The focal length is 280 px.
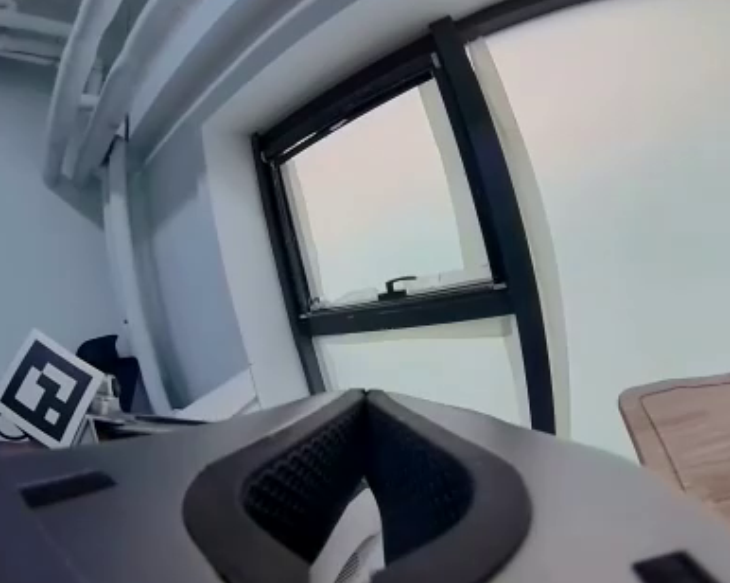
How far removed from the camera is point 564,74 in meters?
0.612

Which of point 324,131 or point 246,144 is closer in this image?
point 324,131

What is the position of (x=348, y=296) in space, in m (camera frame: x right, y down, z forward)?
(-0.068, 0.021, 1.212)

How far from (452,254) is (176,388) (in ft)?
5.651

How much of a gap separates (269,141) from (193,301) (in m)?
0.820

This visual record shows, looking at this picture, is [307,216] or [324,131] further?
[307,216]

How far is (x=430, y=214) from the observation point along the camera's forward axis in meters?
0.955

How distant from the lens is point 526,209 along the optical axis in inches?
29.89

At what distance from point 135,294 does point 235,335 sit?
0.677m

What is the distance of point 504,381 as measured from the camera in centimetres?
93.1

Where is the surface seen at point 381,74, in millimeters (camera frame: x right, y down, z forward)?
(54, -761, 838)

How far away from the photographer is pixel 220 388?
0.822 m

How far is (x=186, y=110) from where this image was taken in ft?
3.395

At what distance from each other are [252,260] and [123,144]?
107.4 centimetres

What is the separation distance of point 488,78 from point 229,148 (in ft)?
3.466

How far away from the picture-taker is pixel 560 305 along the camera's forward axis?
31.14 inches

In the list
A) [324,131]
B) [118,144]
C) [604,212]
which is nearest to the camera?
[604,212]

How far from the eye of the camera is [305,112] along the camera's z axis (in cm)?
104.1

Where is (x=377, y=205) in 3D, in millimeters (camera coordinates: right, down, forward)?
(46, -326, 1048)

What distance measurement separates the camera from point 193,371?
1376 millimetres

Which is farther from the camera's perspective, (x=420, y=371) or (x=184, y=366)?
(x=184, y=366)

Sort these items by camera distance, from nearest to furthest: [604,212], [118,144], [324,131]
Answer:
[604,212]
[324,131]
[118,144]

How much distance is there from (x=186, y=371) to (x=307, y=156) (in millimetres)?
1311
